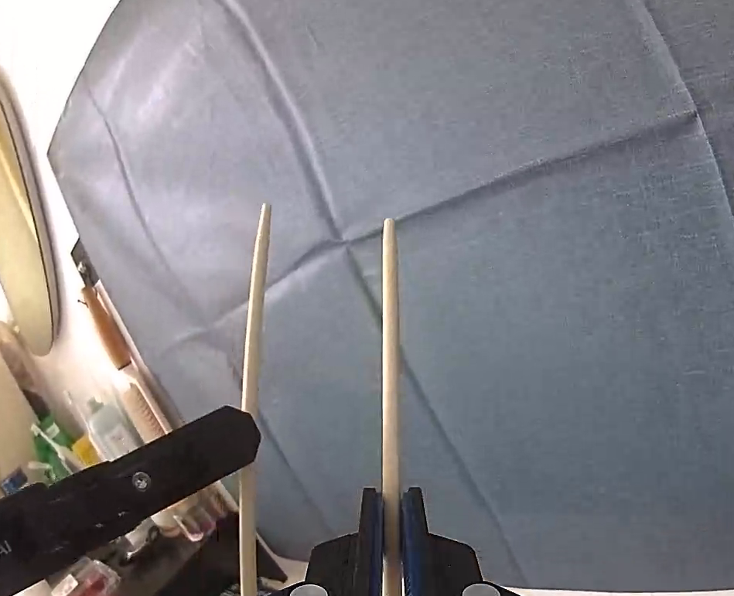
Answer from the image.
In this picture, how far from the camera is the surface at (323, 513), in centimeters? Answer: Roughly 43.9 centimeters
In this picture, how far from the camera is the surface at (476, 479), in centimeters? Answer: Roughly 30.2 centimeters
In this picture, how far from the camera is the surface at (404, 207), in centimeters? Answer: Roughly 25.4 centimeters
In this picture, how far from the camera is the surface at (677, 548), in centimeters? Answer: Roughly 22.6 centimeters
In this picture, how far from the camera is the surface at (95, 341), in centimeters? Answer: Roughly 59.2 centimeters
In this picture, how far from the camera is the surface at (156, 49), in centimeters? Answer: Roughly 31.7 centimeters
